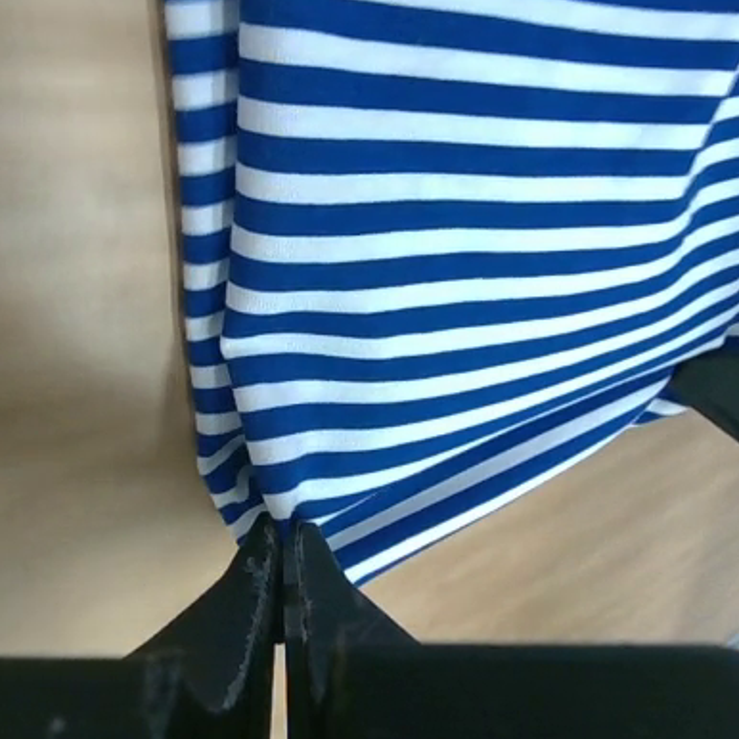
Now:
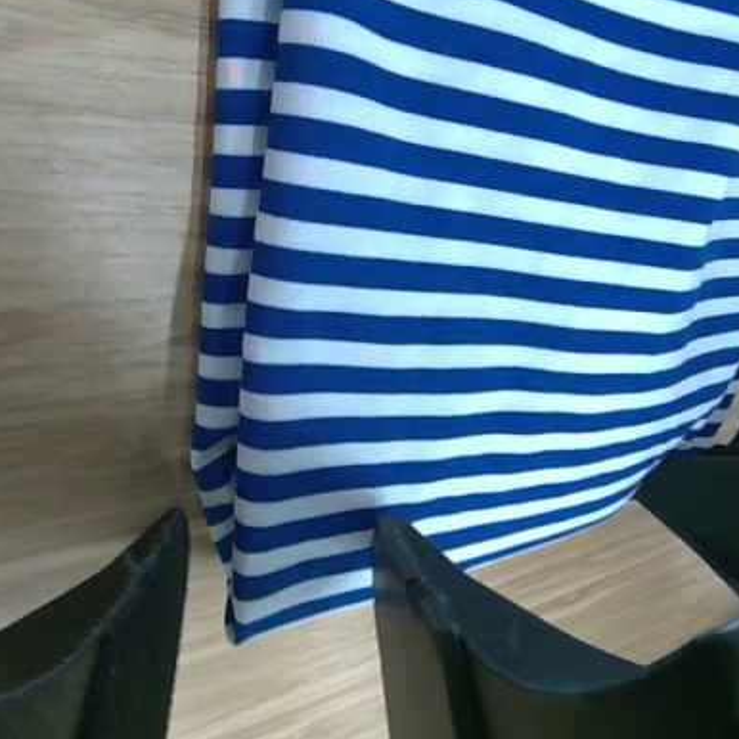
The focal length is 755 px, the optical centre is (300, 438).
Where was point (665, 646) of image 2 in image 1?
out of view
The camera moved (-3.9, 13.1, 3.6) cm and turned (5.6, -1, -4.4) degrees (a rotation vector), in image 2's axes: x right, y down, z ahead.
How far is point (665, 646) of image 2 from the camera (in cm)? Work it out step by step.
Same point in image 1: out of view, so can't triangulate
Depth by eye ≈ 33.4 cm
